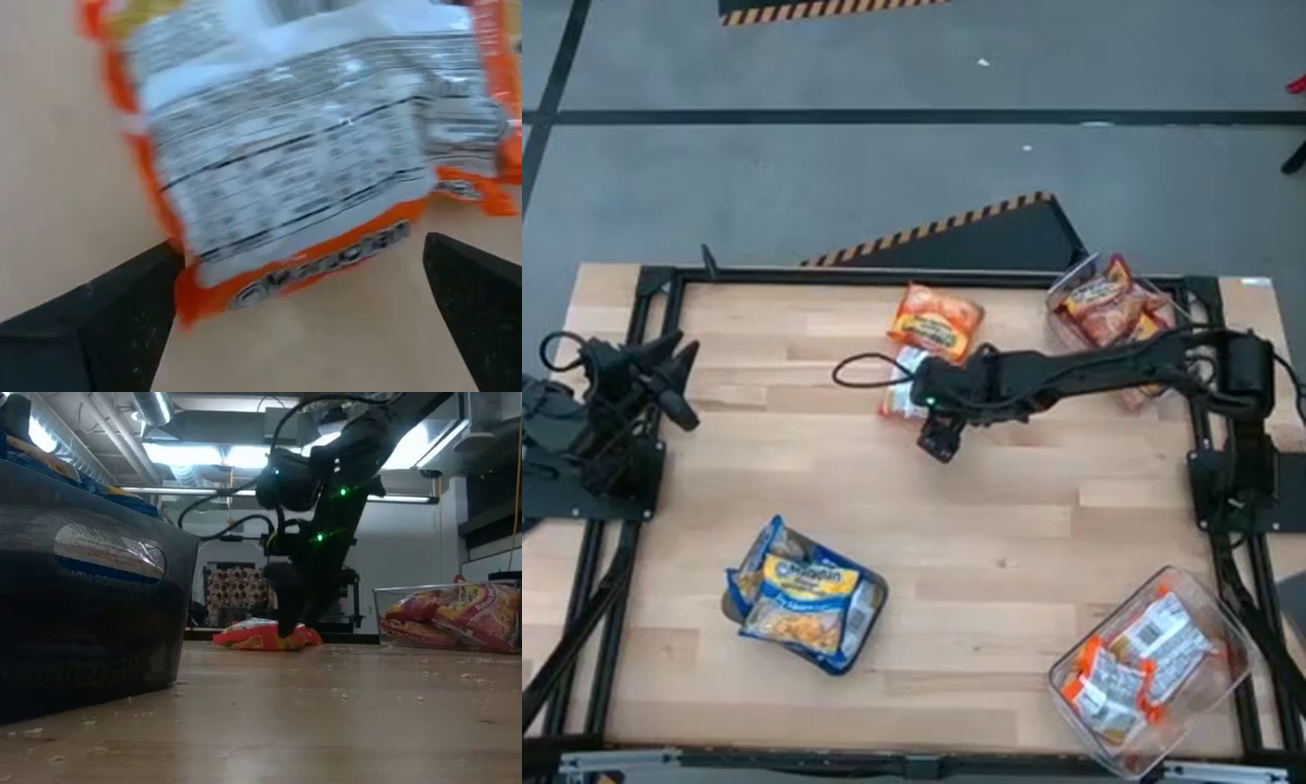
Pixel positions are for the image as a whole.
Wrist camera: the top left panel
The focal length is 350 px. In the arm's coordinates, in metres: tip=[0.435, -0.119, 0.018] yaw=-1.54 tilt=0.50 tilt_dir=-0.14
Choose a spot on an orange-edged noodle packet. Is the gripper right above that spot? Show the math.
Orange-edged noodle packet: pixel (294, 164)
Going straight down, the gripper lands at: (304, 257)
Offset right in the picture ≈ -0.006 m
Offset up in the picture ≈ 0.025 m
Picture right, in the arm's axes = (cos(yaw), sin(yaw)) = (cos(-1.54), sin(-1.54)) = (0.031, -1.000)
Picture up, in the arm's axes = (-sin(yaw), cos(yaw)) = (1.000, 0.031)
Move = offset right * picture right + offset up * picture up = -0.006 * (0.031, -1.000) + 0.025 * (1.000, 0.031) = (0.025, 0.007) m
New position = tip + move = (0.435, -0.119) + (0.025, 0.007) = (0.460, -0.112) m
Distance to move = sqrt(0.025^2 + 0.007^2) = 0.026 m
Lined up (within 0.02 m)? 0.026 >= 0.02, so no
